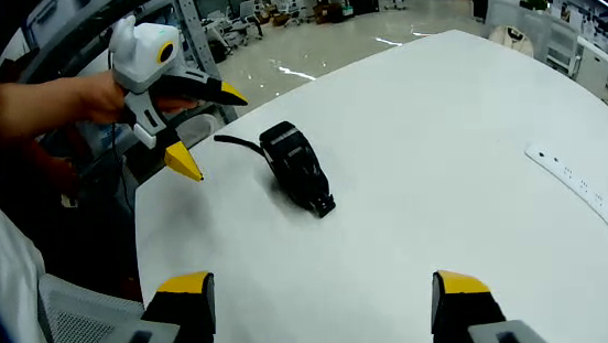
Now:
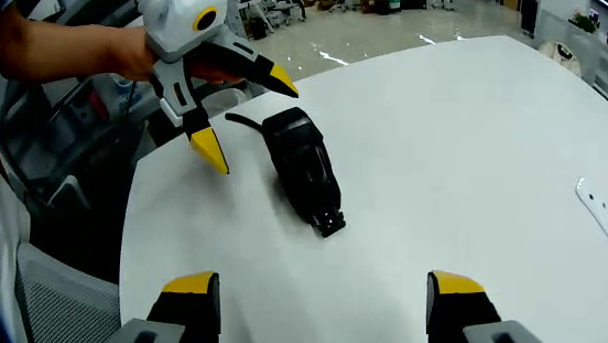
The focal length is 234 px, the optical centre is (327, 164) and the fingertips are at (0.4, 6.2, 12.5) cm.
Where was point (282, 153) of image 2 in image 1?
[281, 157]
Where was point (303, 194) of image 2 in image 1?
[298, 187]
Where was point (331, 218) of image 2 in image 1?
[324, 202]
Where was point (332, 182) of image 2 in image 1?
[320, 173]
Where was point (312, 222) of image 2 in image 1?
[309, 207]
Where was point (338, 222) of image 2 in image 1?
[330, 203]
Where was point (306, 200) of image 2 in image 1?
[302, 191]
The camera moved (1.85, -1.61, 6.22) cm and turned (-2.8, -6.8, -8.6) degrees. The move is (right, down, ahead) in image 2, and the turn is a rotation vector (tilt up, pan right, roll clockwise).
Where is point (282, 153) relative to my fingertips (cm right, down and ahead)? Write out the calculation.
Same point in image 1: (281, 157)
Lens distortion: small
Without the rotation = (281, 157) rotated by (2.8, 6.8, 8.6) degrees = (312, 141)
Parallax in x = 312 - 282 = 30 px
Pixels from centre = 312 - 327 = -15 px
Depth = (focal length * move right - pixels from centre * move ahead) / parallax = (234 * 1.85 - (-15) * 6.22) / 30 = (432.9 - (-93.3)) / 30 = 526.2 / 30 = 17.5 cm
Right of the camera = (x - centre x) * depth / focal length = (282 - 327) * 17.5 / 234 = -3.4 cm
Down from the camera = (y - centre y) * depth / focal length = (153 - 164) * 17.5 / 234 = -0.8 cm
From the fingertips = (right, down, depth) - fingertips = (-3.4, -0.8, 17.5) - (0.4, 6.2, 12.5) = (-3.8, -7.0, 5.0) cm
Would the fingertips close on that exact spot? no
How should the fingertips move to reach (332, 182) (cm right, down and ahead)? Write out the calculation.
Same point in image 1: (320, 173)
Lens distortion: small
Without the rotation = (320, 173) rotated by (2.8, 6.8, 8.6) degrees = (347, 163)
Parallax in y = 163 - 182 = -19 px
Pixels from centre = 163 - 164 = -1 px
Depth = (focal length * move down - pixels from centre * move ahead) / parallax = (234 * (-1.61) - (-1) * 6.22) / (-19) = (-376.74 - (-6.22)) / (-19) = -370.52 / (-19) = 19.5 cm
Right of the camera = (x - centre x) * depth / focal length = (332 - 327) * 19.5 / 234 = 0.4 cm
Down from the camera = (y - centre y) * depth / focal length = (182 - 164) * 19.5 / 234 = 1.5 cm
From the fingertips = (right, down, depth) - fingertips = (0.4, 1.5, 19.5) - (0.4, 6.2, 12.5) = (0.0, -4.7, 7.0) cm
Would the fingertips close on that exact spot? no
